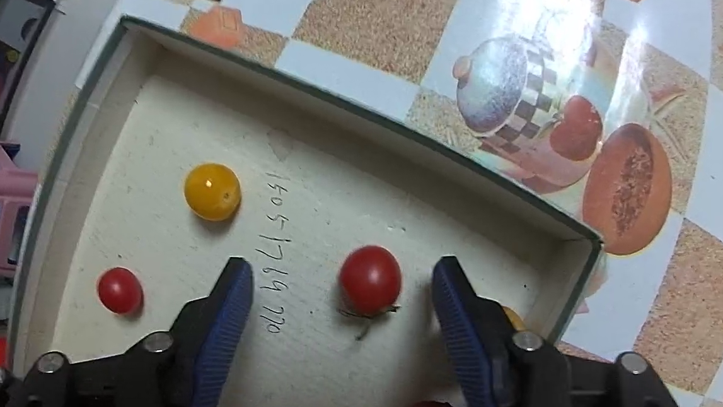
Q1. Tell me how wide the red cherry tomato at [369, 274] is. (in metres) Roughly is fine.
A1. Roughly 0.02 m.

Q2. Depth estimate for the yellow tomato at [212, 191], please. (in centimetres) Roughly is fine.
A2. That's 14 cm.

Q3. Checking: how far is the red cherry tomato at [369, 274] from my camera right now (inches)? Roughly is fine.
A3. Looks like 5 in.

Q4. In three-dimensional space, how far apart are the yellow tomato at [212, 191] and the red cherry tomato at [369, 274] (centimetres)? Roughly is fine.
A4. I get 7 cm.

